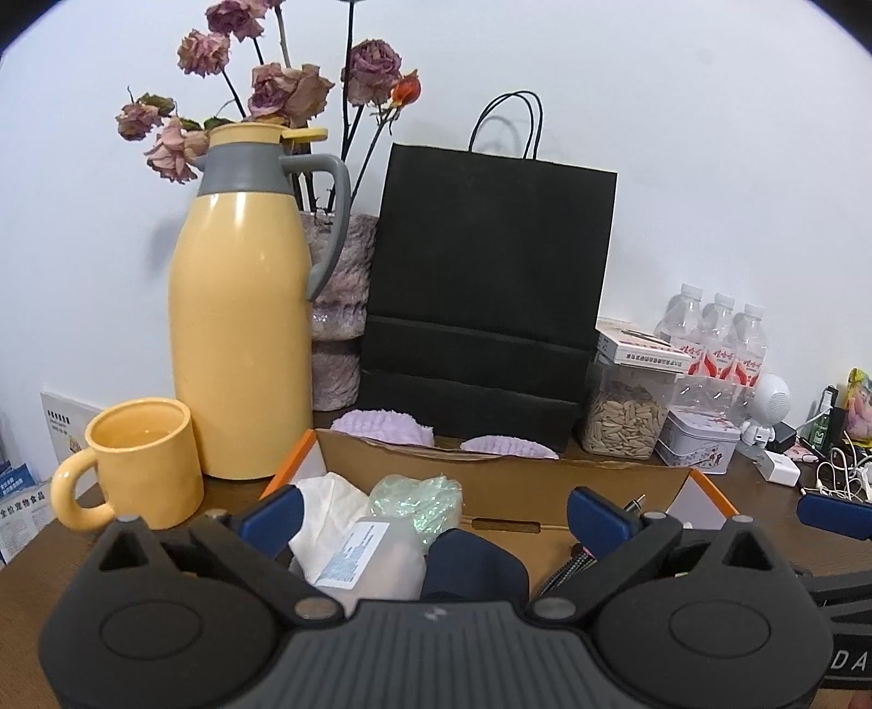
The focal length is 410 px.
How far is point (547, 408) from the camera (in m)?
0.450
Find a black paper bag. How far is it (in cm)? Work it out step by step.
Location: (489, 262)
Edge pixels: (370, 282), (597, 311)
Apparent size = √((597 - 370)² + (311 - 282)²) = 229 px
Real size ≈ 25.0 cm
Distance from the camera = focal length · real size / apparent size = 410 · 25.0 / 229 = 44.8 cm
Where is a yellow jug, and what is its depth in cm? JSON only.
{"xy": [243, 276], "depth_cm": 28.1}
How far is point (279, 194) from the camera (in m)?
0.290
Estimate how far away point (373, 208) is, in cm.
50.6
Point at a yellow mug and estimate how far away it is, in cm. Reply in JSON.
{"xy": [140, 449], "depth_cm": 22.6}
